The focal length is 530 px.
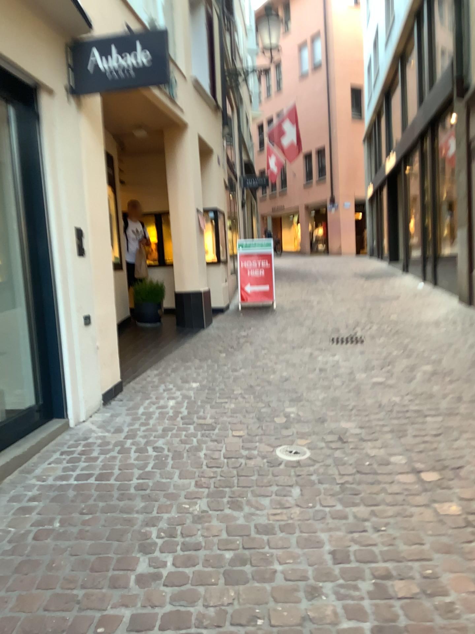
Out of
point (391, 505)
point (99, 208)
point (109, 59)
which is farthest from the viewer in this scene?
point (99, 208)

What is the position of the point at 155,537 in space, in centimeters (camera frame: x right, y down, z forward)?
(-35, 98, 226)

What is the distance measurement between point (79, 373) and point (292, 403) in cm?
157

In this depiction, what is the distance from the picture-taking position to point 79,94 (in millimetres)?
3783

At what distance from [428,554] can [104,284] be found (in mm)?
2957

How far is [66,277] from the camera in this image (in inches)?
144

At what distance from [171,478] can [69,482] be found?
0.53m

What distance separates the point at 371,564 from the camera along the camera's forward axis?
2059mm

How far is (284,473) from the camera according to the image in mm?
2844

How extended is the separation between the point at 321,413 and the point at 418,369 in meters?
1.33

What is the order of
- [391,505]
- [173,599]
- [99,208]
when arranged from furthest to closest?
[99,208] > [391,505] > [173,599]

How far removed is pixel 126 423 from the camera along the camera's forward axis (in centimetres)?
366

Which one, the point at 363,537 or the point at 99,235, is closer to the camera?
the point at 363,537

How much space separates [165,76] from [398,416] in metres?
2.86

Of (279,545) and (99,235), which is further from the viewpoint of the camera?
(99,235)

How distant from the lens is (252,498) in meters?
2.58

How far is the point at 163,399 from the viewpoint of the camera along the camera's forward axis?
13.7 ft

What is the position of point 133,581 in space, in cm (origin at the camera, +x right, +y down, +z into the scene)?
(-39, 102, 198)

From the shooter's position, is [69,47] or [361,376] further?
[361,376]

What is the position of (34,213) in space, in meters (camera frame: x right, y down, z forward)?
(-1.37, -0.66, 3.57)

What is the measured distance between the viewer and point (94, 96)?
388 cm

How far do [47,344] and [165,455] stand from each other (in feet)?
4.03

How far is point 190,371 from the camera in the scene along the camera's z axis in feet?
16.0
